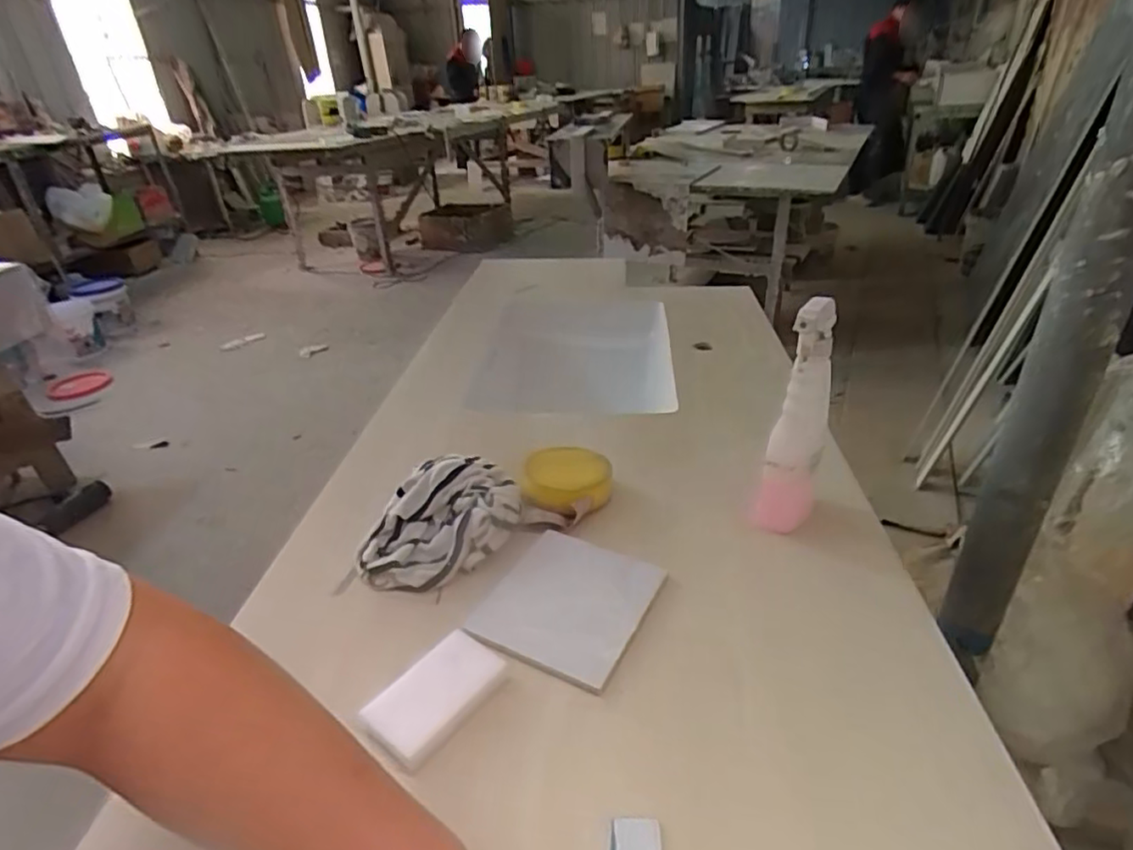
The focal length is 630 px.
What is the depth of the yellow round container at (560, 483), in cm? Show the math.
Edges: (520, 479), (612, 479)
Real size ≈ 10.7 cm
Apparent size = 612 - 520 = 92 px
Depth = focal length * real size / apparent size = 630 * 10.7 / 92 = 73.3 cm
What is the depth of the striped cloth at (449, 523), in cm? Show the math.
Edges: (497, 465), (384, 590)
Real size ≈ 17.8 cm
Apparent size = sqrt((497 - 384)^2 + (590 - 465)^2) = 169 px
Depth = focal length * real size / apparent size = 630 * 17.8 / 169 = 66.4 cm
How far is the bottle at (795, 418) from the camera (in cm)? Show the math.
Edges: (827, 297), (777, 533)
Real size ≈ 23.7 cm
Apparent size = sqrt((827 - 777)^2 + (533 - 297)^2) = 241 px
Depth = focal length * real size / apparent size = 630 * 23.7 / 241 = 62.0 cm
